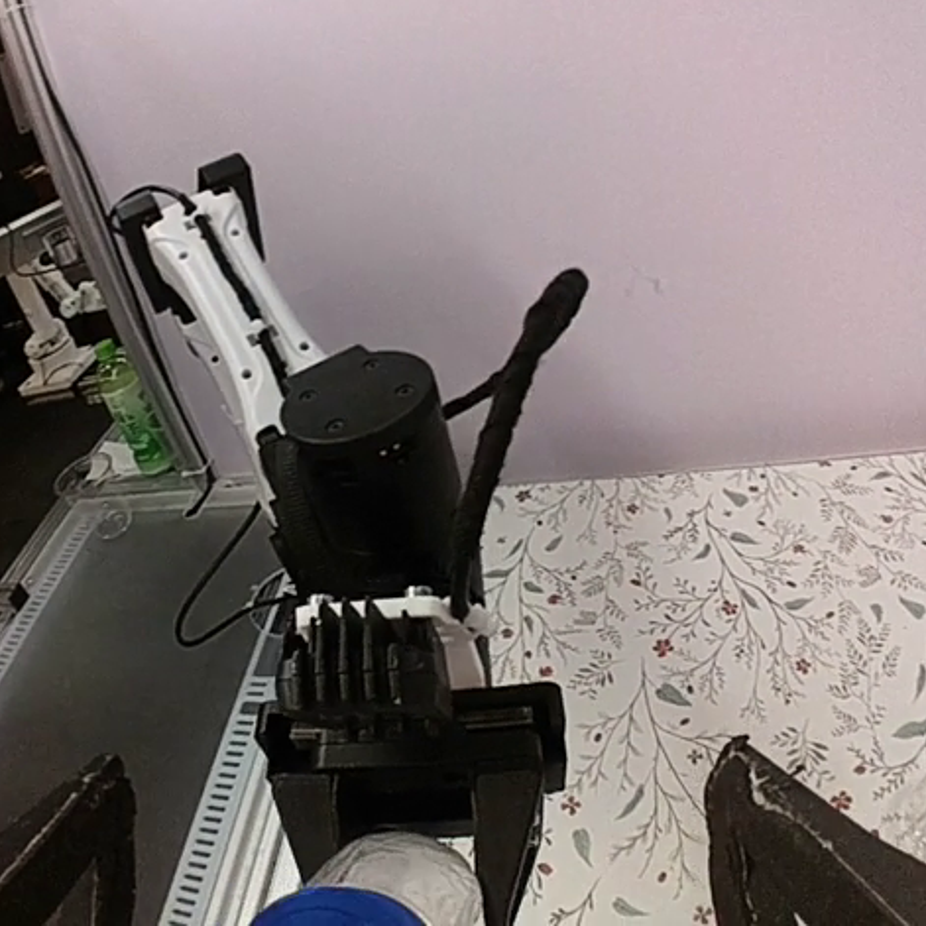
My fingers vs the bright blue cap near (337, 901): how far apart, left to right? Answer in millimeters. left by 13
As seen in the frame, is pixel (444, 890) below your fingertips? yes
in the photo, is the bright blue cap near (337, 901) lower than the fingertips yes
